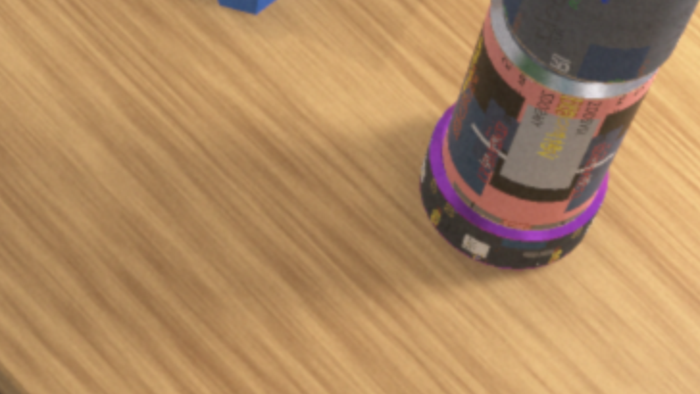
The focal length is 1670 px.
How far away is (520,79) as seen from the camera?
2.177 feet

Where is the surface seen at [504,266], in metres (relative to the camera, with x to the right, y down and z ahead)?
(0.071, 0.032, 0.769)

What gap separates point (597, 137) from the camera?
2.246 ft

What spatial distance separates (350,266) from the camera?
0.77m

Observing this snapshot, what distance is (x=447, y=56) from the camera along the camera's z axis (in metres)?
0.84

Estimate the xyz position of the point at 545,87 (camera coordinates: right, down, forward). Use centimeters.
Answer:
(7.7, -4.3, 65.8)

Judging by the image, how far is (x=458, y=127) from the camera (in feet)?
2.38

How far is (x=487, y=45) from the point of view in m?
0.68

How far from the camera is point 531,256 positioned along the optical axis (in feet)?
2.50

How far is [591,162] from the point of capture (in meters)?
0.70

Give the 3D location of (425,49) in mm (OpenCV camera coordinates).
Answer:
(38, -74, 839)

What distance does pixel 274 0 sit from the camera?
840mm
